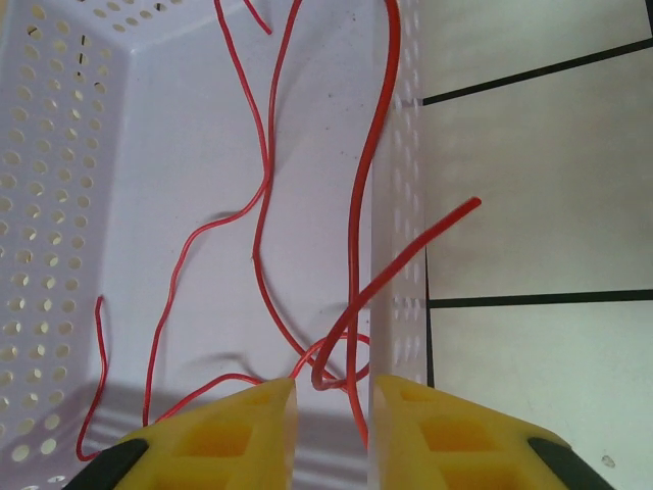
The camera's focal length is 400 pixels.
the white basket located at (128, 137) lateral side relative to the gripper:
left
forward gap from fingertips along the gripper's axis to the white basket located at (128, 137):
9.2 in
